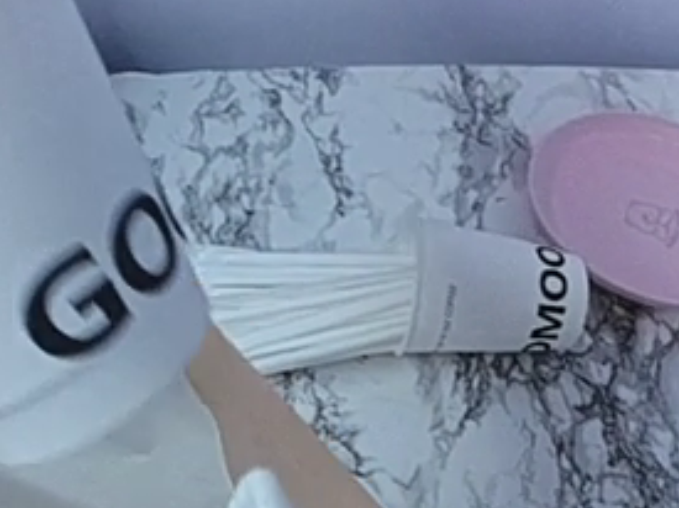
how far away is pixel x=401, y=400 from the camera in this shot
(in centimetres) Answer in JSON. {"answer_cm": 51.9}
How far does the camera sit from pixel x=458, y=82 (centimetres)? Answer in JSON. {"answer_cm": 73.6}
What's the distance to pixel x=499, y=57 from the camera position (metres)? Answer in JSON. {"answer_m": 0.808}
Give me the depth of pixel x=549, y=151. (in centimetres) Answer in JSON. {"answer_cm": 64.7}
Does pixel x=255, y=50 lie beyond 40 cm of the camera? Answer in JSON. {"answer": true}
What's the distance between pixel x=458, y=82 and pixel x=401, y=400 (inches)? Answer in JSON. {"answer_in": 13.0}
